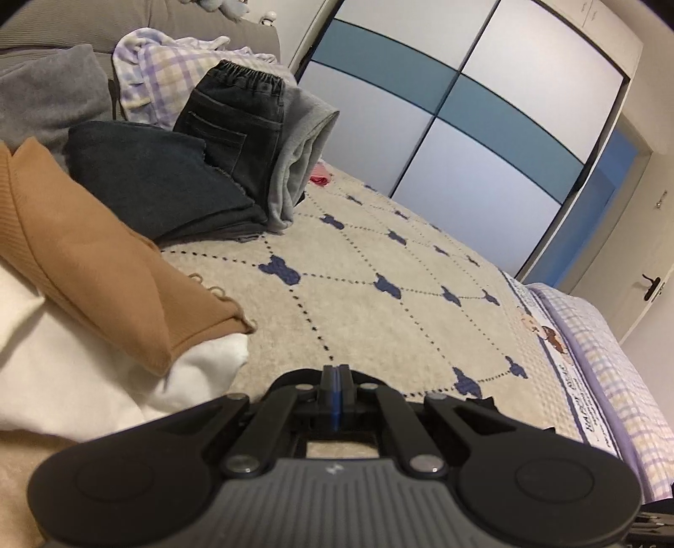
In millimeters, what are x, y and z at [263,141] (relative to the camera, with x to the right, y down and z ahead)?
(-112, -245, 445)

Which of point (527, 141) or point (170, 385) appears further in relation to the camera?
point (527, 141)

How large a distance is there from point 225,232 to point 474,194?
1467mm

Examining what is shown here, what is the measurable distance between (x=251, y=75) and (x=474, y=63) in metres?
1.459

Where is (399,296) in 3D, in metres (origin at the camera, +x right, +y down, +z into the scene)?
(0.111, -0.002, 0.544)

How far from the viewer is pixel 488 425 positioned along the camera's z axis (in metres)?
0.075

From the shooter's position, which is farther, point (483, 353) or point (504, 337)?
point (504, 337)

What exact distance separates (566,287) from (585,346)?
1818 millimetres

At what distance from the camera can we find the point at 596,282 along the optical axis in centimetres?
181.1

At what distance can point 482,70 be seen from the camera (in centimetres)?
118.3

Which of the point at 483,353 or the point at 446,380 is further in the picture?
the point at 483,353

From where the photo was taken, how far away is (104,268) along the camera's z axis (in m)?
0.129

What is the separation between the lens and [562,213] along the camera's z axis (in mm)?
1405

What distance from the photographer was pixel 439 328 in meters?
0.520

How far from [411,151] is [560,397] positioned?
1.373 m

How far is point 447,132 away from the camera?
139.3 cm

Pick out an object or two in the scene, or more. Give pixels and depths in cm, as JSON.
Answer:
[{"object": "tan garment", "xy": [84, 261], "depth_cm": 11.8}, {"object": "shirt", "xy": [105, 260], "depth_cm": 13.2}]

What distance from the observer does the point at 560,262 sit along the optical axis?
242.4 cm
